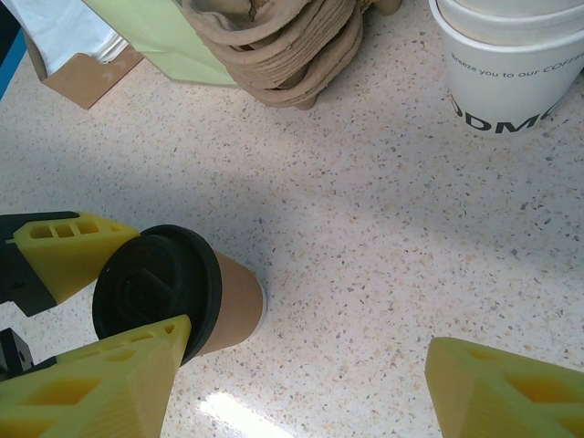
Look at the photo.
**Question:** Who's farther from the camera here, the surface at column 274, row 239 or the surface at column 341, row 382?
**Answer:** The surface at column 274, row 239 is the farther one.

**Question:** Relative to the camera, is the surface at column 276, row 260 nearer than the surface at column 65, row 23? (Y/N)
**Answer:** Y

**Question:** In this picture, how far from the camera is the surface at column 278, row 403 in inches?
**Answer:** Around 10.3 inches.

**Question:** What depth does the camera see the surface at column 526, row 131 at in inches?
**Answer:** Estimated at 9.5 inches.

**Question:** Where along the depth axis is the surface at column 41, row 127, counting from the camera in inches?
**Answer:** Looks like 19.1 inches.

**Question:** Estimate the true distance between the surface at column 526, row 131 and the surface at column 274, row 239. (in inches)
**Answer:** approx 7.9 inches

